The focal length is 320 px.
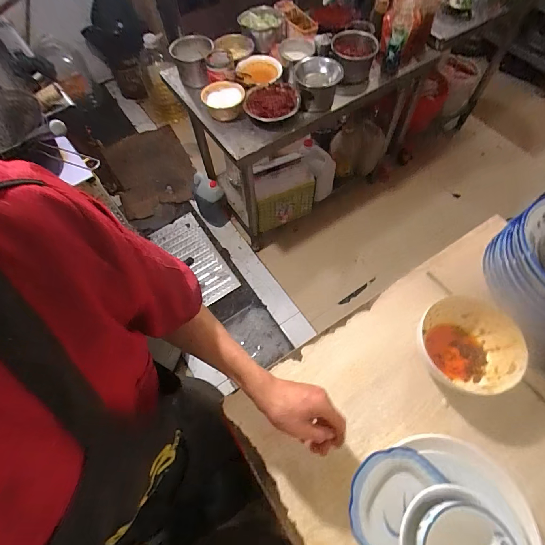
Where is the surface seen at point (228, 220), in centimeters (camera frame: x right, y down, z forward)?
(-24.4, -28.8, 175.3)

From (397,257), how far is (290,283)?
58.1 cm

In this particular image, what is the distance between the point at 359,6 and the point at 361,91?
33.6 cm

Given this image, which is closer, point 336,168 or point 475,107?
point 336,168

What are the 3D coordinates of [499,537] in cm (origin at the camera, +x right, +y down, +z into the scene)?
(26.6, 31.0, 37.0)

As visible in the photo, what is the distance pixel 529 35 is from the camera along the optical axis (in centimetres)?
188.8

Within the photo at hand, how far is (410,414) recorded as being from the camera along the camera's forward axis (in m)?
0.510

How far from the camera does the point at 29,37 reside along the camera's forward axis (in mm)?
1850

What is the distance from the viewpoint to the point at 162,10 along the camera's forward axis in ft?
5.318

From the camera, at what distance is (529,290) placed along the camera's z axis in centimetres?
49.3

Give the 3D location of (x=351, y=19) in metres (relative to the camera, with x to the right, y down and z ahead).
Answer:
(0.329, -1.058, 1.321)

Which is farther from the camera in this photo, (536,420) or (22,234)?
(536,420)

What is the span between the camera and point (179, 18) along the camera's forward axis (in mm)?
1807

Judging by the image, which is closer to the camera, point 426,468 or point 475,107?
point 426,468

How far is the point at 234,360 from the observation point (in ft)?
1.398

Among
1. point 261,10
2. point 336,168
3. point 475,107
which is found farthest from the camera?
point 475,107

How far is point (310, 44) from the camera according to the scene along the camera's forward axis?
1150 millimetres

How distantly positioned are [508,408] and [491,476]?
0.375ft

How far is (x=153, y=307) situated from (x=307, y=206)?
4.241 ft

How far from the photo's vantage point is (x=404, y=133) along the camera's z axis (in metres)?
1.834

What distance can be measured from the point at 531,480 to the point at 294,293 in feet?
4.400

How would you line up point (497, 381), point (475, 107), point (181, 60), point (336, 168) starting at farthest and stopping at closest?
1. point (475, 107)
2. point (336, 168)
3. point (181, 60)
4. point (497, 381)

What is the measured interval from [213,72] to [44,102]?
590 mm
